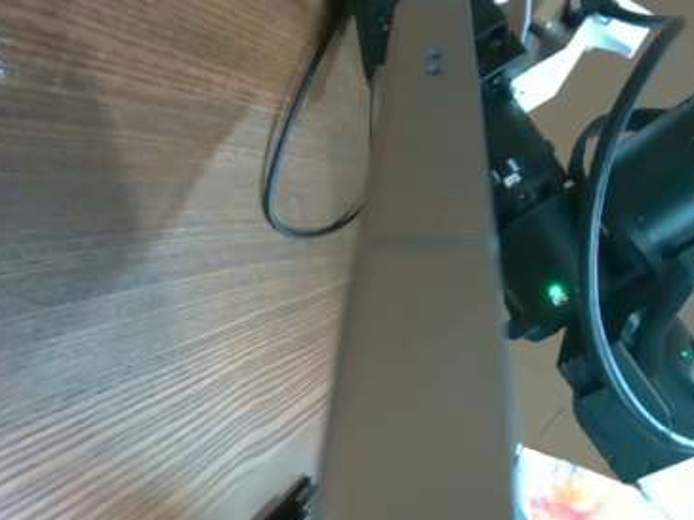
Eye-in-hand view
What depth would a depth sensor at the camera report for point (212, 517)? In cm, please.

Around 42.9 centimeters.

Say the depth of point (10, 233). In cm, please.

20.1 centimeters from the camera.

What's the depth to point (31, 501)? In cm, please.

The camera is 25.4 centimeters from point (31, 501).

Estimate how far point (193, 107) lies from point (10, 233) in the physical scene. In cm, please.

approx 8.8 centimeters

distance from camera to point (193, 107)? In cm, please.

Around 25.8 centimeters.

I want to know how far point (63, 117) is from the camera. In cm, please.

Close to 20.3 centimeters.

